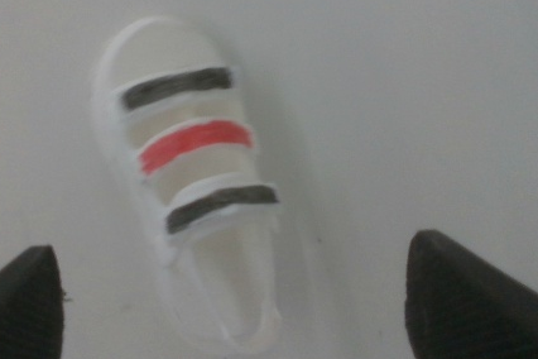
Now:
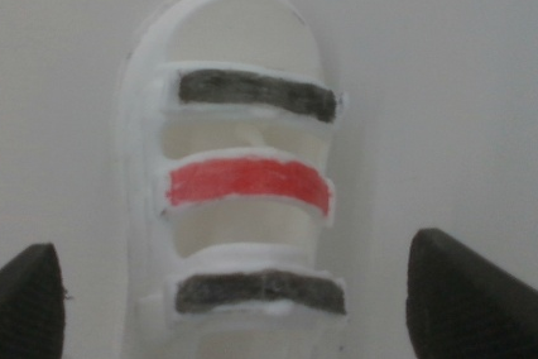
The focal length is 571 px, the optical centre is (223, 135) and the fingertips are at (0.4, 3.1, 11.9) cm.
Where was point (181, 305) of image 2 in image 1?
[170, 230]
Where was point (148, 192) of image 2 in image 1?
[131, 174]
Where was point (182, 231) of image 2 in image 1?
[161, 189]
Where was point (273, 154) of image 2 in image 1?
[198, 121]
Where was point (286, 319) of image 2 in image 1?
[237, 215]
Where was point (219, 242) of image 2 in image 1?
[184, 186]
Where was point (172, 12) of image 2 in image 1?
[105, 56]
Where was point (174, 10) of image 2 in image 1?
[107, 55]
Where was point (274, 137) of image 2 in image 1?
[203, 109]
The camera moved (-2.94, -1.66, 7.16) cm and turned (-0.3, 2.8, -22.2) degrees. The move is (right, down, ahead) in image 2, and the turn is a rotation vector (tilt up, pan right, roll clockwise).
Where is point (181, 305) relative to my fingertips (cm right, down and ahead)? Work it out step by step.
In image 1: (170, 230)
Lens distortion: small
Without the rotation = (170, 230) rotated by (0.3, -2.8, 22.2) degrees = (111, 195)
Shift in y = 195 - 305 = -110 px
Pixels from centre = 195 - 135 = 60 px
Depth = (focal length * move down - pixels from centre * move ahead) / shift = (571 * (-1.66) - 60 * 7.16) / (-110) = (-947.86 - 429.6) / (-110) = -1377.46 / (-110) = 12.5 cm
Right of the camera = (x - centre x) * depth / focal length = (181 - 223) * 12.5 / 571 = -0.9 cm
Down from the camera = (y - centre y) * depth / focal length = (305 - 135) * 12.5 / 571 = 3.7 cm
Offset = (right, down, depth) - fingertips = (-0.9, 3.7, 12.5) - (0.4, 3.1, 11.9) = (-1.3, 0.6, 0.6) cm
If I closed now, would that point be between the fingertips? yes
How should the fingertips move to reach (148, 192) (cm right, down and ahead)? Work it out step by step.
In image 1: (131, 174)
Lens distortion: small
Without the rotation = (131, 174) rotated by (0.3, -2.8, 22.2) degrees = (95, 128)
Shift in y = 128 - 192 = -64 px
Pixels from centre = 128 - 135 = -7 px
Depth = (focal length * move down - pixels from centre * move ahead) / shift = (571 * (-1.66) - (-7) * 7.16) / (-64) = (-947.86 - (-50.12)) / (-64) = -897.74 / (-64) = 14.0 cm
Right of the camera = (x - centre x) * depth / focal length = (148 - 223) * 14.0 / 571 = -1.8 cm
Down from the camera = (y - centre y) * depth / focal length = (192 - 135) * 14.0 / 571 = 1.4 cm
Offset = (right, down, depth) - fingertips = (-1.8, 1.4, 14.0) - (0.4, 3.1, 11.9) = (-2.2, -1.7, 2.1) cm
If I closed now, would that point be between the fingertips? no
